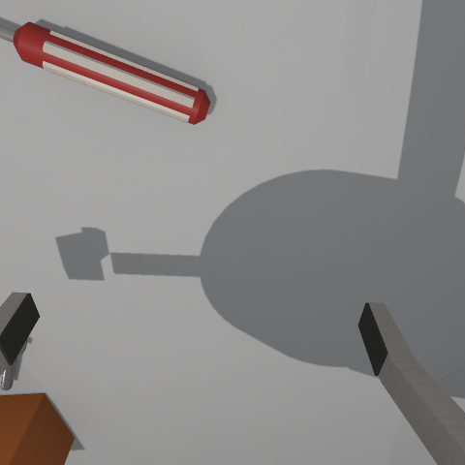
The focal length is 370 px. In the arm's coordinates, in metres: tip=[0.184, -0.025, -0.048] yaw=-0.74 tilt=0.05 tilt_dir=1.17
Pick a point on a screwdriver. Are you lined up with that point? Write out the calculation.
Screwdriver: at (93, 66)
Spot straight below the gripper: (209, 238)
Error right in the picture ~ -0.034 m
Error up in the picture ~ 0.069 m
Picture right, in the arm's axes = (cos(yaw), sin(yaw)) = (cos(-0.74), sin(-0.74)) = (0.738, -0.674)
Picture up, in the arm's axes = (-sin(yaw), cos(yaw)) = (0.674, 0.738)
Move = error right * picture right + error up * picture up = -0.034 * (0.738, -0.674) + 0.069 * (0.674, 0.738) = (0.021, 0.074) m
Target = tip + move = (0.184, -0.025) + (0.021, 0.074) = (0.205, 0.049) m
Length of the move = sqrt(0.021**2 + 0.074**2) = 0.077 m
Lined up (within 0.02 m)? 0.077 >= 0.02, so no
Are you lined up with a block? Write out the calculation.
Block: at (6, 434)
Spot straight below the gripper: (209, 238)
Error right in the picture ~ -0.111 m
Error up in the picture ~ -0.119 m
Picture right, in the arm's axes = (cos(yaw), sin(yaw)) = (cos(-0.74), sin(-0.74)) = (0.738, -0.674)
Picture up, in the arm's axes = (-sin(yaw), cos(yaw)) = (0.674, 0.738)
Move = error right * picture right + error up * picture up = -0.111 * (0.738, -0.674) + (-0.119) * (0.674, 0.738) = (-0.162, -0.013) m
Target = tip + move = (0.184, -0.025) + (-0.162, -0.013) = (0.022, -0.038) m
Length of the move = sqrt((-0.162)**2 + (-0.013)**2) = 0.163 m
Lined up (within 0.02 m)? 0.163 >= 0.02, so no
